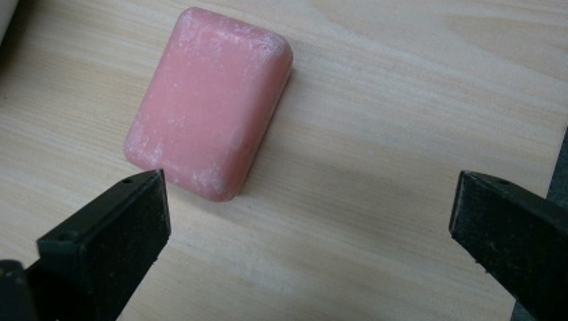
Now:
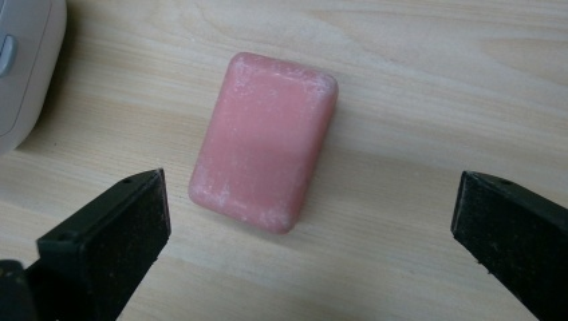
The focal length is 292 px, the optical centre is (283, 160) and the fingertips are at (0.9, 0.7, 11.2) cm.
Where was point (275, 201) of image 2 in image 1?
[208, 163]
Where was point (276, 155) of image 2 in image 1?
[214, 115]
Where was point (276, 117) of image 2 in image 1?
[218, 74]
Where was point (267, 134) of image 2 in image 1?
[207, 92]
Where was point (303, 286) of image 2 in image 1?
[241, 263]
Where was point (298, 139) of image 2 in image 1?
[238, 99]
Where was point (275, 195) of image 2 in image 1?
[209, 157]
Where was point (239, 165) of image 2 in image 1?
[175, 123]
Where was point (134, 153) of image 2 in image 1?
[85, 112]
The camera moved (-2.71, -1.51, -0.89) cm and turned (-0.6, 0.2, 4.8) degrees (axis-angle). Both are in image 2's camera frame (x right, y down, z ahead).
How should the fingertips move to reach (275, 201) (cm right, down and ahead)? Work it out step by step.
Same point in image 1: (208, 163)
Lens distortion: small
With the camera's turn undone = (208, 163) rotated by (0.6, -0.2, -4.8) degrees = (207, 166)
Disparity in x = 207 - 275 = -68 px
Pixels from centre = 207 - 283 = -76 px
Depth = (focal length · move right - pixels from centre · move ahead) / disparity = (292 · (-2.71) - (-76) · (-0.89)) / (-68) = (-791.32 - 67.64) / (-68) = -858.96 / (-68) = 12.6 cm
Right of the camera = (x - centre x) · depth / focal length = (275 - 283) · 12.6 / 292 = -0.3 cm
Down from the camera = (y - centre y) · depth / focal length = (201 - 160) · 12.6 / 292 = 1.8 cm
From the fingertips = (right, down, depth) - fingertips = (-0.3, 1.8, 12.6) - (0.9, 0.7, 11.2) = (-1.2, 1.1, 1.4) cm
If I closed now, would that point be between the fingertips? maybe
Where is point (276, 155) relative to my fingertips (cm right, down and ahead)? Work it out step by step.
Same point in image 1: (214, 115)
Lens distortion: small
With the camera's turn undone = (214, 115) rotated by (0.6, -0.2, -4.8) degrees = (209, 118)
Disparity in x = 209 - 276 = -67 px
Pixels from centre = 209 - 283 = -74 px
Depth = (focal length · move right - pixels from centre · move ahead) / disparity = (292 · (-2.71) - (-74) · (-0.89)) / (-67) = (-791.32 - 65.86) / (-67) = -857.18 / (-67) = 12.8 cm
Right of the camera = (x - centre x) · depth / focal length = (276 - 283) · 12.8 / 292 = -0.3 cm
Down from the camera = (y - centre y) · depth / focal length = (155 - 160) · 12.8 / 292 = -0.2 cm
From the fingertips = (right, down, depth) - fingertips = (-0.3, -0.2, 12.8) - (0.9, 0.7, 11.2) = (-1.2, -0.9, 1.6) cm
If I closed now, would that point be between the fingertips? no
